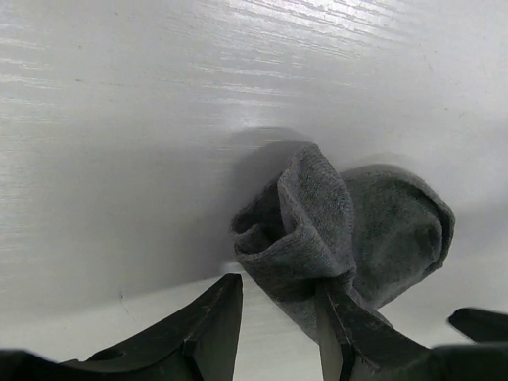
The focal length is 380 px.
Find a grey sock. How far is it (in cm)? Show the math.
Pixel: (371, 229)
Edge pixels: (278, 303), (404, 170)
Size in the image = √((404 − 278)² + (303 − 170)²) = 183 px
True size ≈ 7.7 cm
Depth = focal length × true size ÷ size in the image = 380 × 7.7 ÷ 183 = 16.0 cm
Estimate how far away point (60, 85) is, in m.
0.10
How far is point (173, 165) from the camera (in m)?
0.13
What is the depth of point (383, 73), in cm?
14.0
